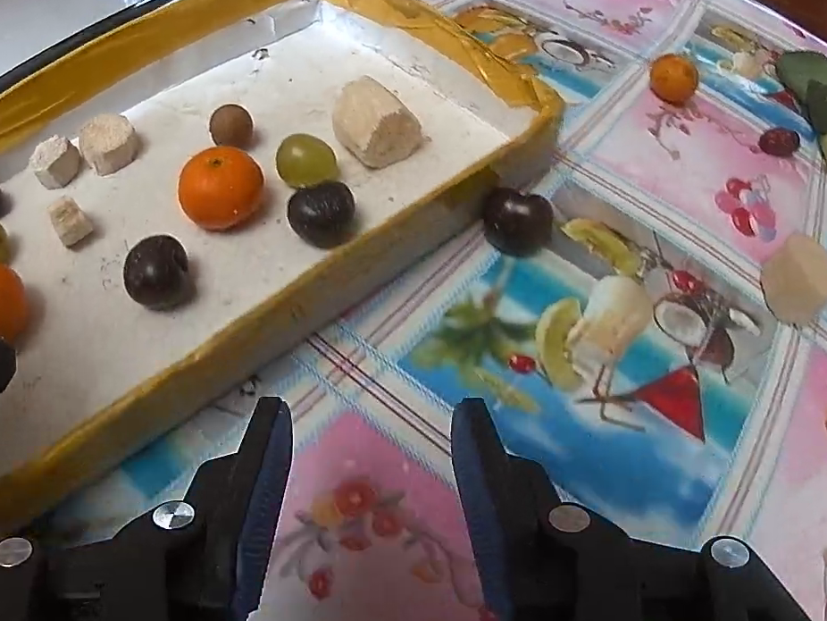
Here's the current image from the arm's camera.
The width across the pale chunk at (371, 123) works out to 4.2 cm.
Between the brown round fruit at (233, 127) and the beige block at (798, 276), the one closer to the camera is the beige block.
